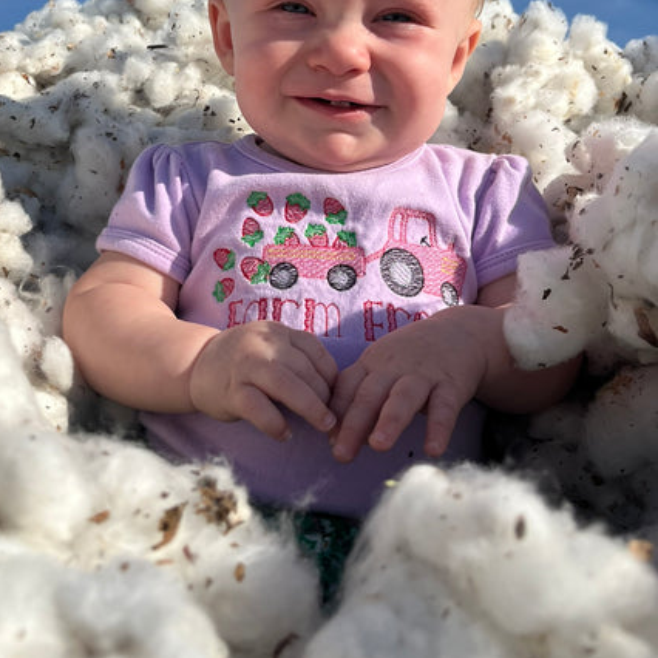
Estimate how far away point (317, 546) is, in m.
0.321
